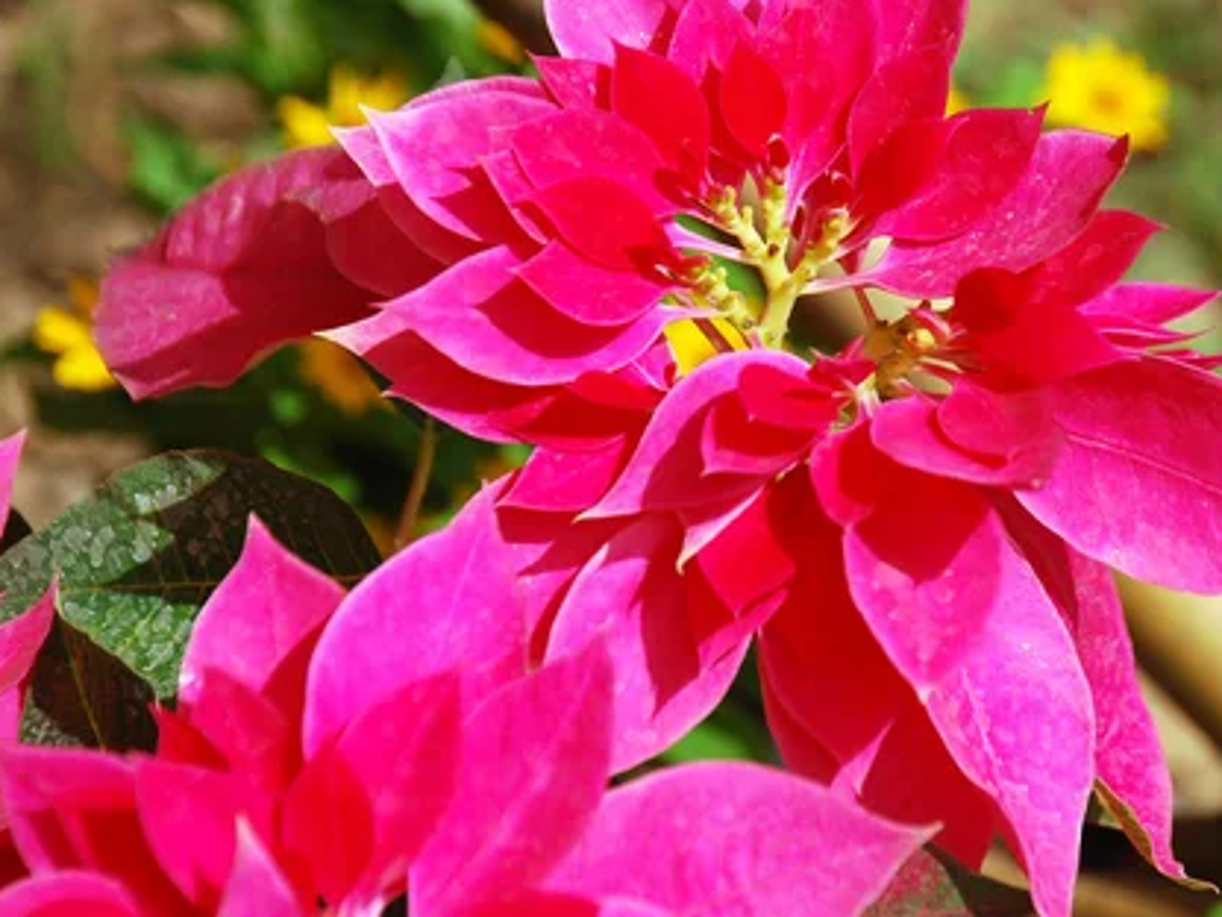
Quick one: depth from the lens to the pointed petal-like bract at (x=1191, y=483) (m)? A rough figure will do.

0.48 m.

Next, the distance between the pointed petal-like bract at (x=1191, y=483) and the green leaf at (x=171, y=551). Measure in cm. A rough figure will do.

19 cm.

